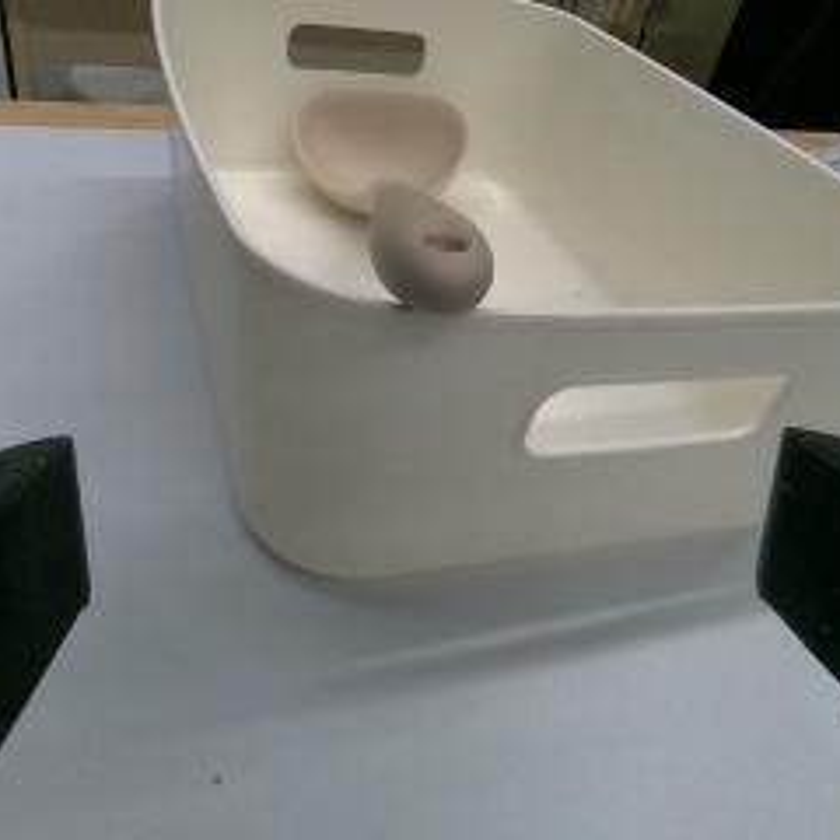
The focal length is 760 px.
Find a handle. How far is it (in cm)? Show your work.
Position in the image: (428, 243)
Opposite edges: (370, 240), (491, 260)
Span in the image = √((491 - 370)² + (260 - 240)²) = 123 px
True span ≈ 2.3 cm
Depth = focal length · true span / span in the image = 760 · 2.3 / 123 = 14.2 cm
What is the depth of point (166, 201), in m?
0.360
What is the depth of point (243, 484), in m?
0.207
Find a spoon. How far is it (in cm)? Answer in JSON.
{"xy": [376, 138], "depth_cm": 39.3}
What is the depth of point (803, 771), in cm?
18.7
